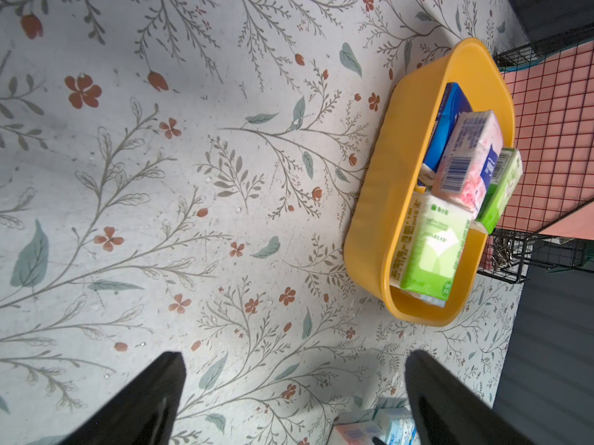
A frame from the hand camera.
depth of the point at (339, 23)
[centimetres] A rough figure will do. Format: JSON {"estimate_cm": 22}
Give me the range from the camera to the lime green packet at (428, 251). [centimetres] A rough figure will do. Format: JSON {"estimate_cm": 19}
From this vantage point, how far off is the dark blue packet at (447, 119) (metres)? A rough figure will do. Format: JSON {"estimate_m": 0.22}
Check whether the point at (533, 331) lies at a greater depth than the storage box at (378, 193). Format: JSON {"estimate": true}
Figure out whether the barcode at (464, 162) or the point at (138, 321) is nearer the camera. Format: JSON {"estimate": "point at (138, 321)"}
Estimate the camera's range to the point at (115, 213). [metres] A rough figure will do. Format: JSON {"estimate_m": 0.15}
